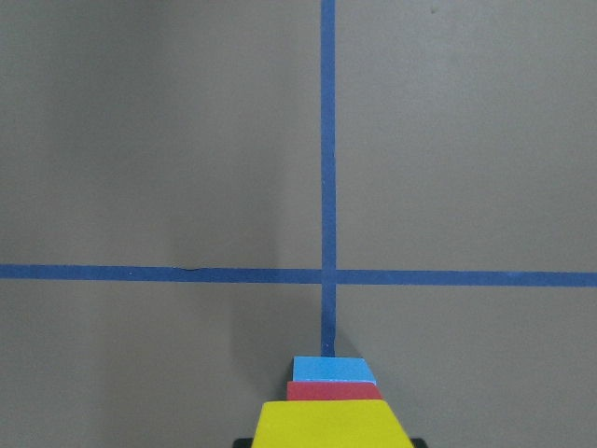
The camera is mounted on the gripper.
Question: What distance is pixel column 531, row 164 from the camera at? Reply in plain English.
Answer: From the lens, pixel column 531, row 164 is about 0.296 m away.

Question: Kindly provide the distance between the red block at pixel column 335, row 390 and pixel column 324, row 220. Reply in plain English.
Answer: A string stretched from the red block at pixel column 335, row 390 to pixel column 324, row 220 would measure 0.113 m.

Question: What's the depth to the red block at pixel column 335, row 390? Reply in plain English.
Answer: The camera sees the red block at pixel column 335, row 390 at a depth of 0.234 m.

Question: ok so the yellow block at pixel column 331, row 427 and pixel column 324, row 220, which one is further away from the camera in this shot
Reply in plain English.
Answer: Comparing the yellow block at pixel column 331, row 427 with pixel column 324, row 220, the object at greater depth is pixel column 324, row 220.

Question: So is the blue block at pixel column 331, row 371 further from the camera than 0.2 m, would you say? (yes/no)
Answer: yes

